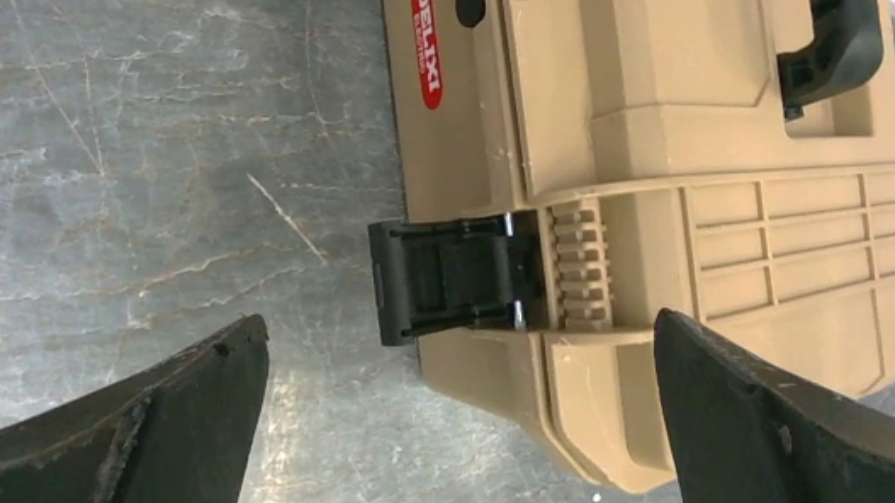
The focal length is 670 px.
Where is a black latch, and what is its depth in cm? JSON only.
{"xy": [464, 271], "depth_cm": 29.8}
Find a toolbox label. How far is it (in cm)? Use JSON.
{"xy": [427, 39], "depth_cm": 37.2}
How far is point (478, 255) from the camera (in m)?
0.30
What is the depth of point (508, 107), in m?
0.27
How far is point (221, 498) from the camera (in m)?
0.12
